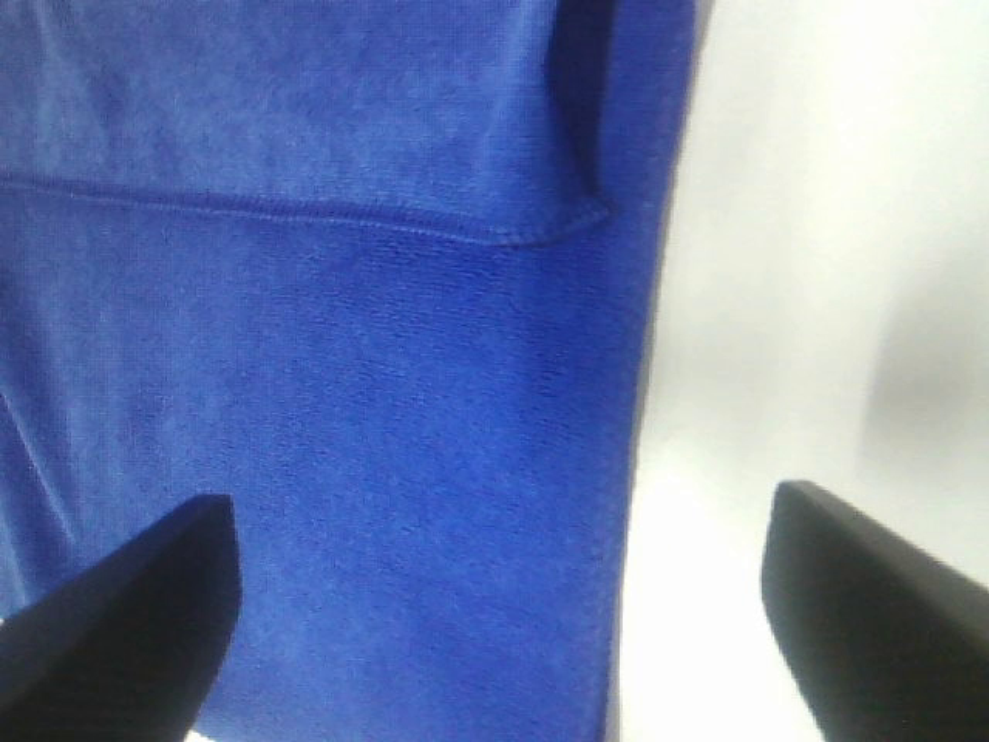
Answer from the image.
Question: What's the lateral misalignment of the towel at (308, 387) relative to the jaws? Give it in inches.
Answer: It's 1.9 inches left.

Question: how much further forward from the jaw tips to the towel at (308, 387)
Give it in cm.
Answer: Roughly 8.5 centimetres ahead of the tips.

